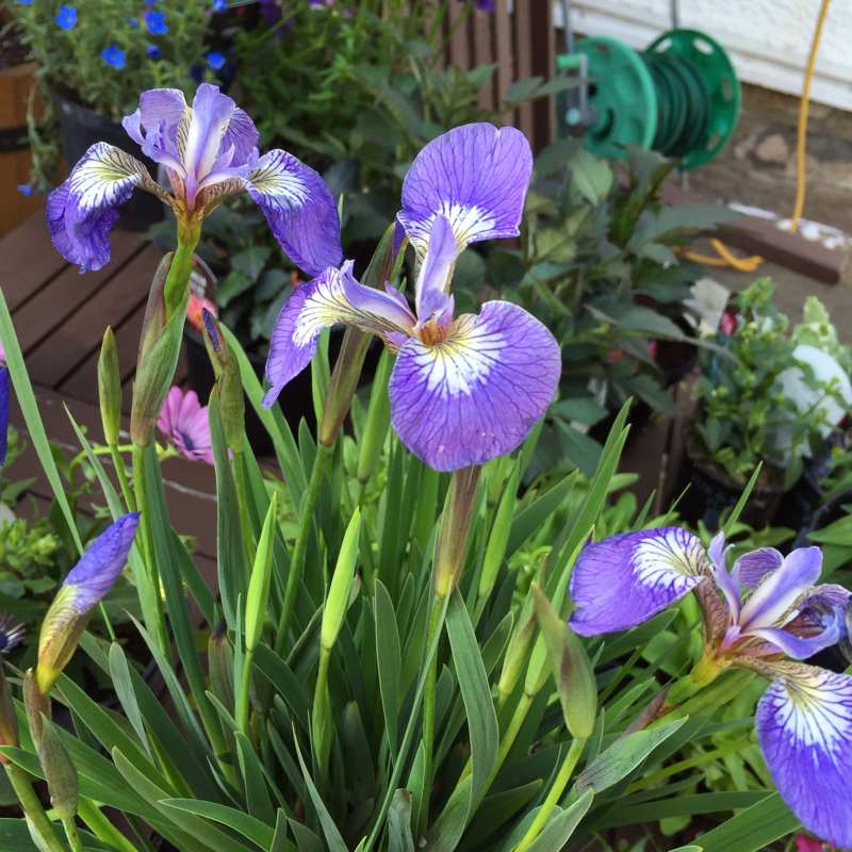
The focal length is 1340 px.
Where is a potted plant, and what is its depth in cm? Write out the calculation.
Pixel: (606, 287)
Opposite edges: (593, 462), (600, 159)
Apparent size = √((600 - 593)² + (462 - 159)²) = 303 px
Physical size ≈ 22.3 cm
Distance from the camera = focal length · physical size / apparent size = 1340 · 22.3 / 303 = 98.6 cm
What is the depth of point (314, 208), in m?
0.57
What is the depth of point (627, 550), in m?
0.53
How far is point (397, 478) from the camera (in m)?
0.67
